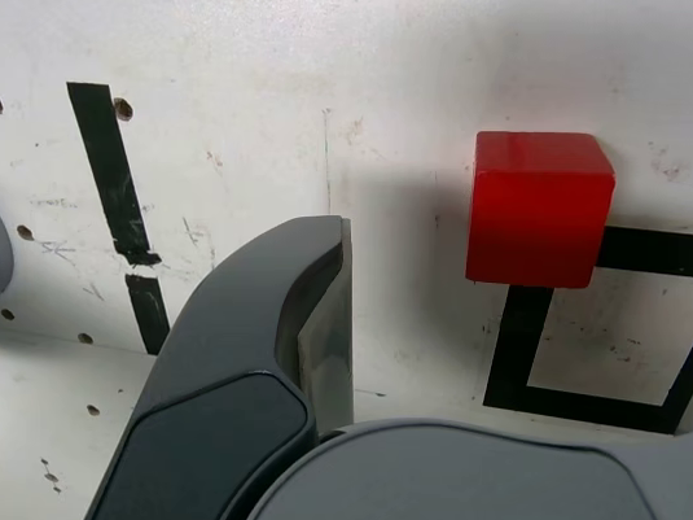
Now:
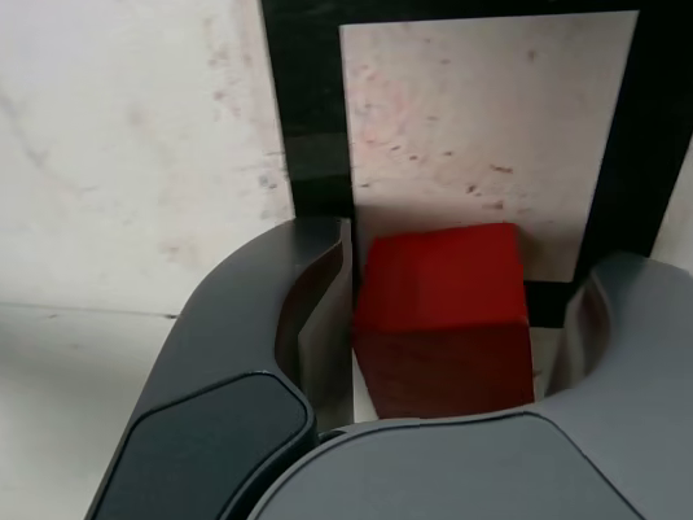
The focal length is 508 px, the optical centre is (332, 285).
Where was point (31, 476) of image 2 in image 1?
hidden
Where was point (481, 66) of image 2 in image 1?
[656, 294]
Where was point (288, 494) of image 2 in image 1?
on the gripper
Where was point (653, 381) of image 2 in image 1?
out of view
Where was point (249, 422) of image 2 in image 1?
on the gripper
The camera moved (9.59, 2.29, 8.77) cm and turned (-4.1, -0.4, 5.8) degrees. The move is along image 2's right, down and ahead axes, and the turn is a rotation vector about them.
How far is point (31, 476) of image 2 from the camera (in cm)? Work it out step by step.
Match in image 1: hidden, so can't triangulate
Estimated depth ≈ 29.1 cm
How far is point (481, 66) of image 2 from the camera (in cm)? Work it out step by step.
Match in image 1: (656, 294)
Lens distortion: small
Without the rotation = (656, 294) rotated by (4.1, 0.4, -5.8) degrees = (660, 224)
Disparity in x = 660 − 481 = 179 px
Pixels from centre = 660 − 332 = 328 px
Depth = (focal length × move right − pixels from centre × move ahead) ÷ disparity = (508 × 9.59 − 328 × 8.77) ÷ 179 = (4871.72 − 2876.56) ÷ 179 = 1995.16 ÷ 179 = 11.1 cm
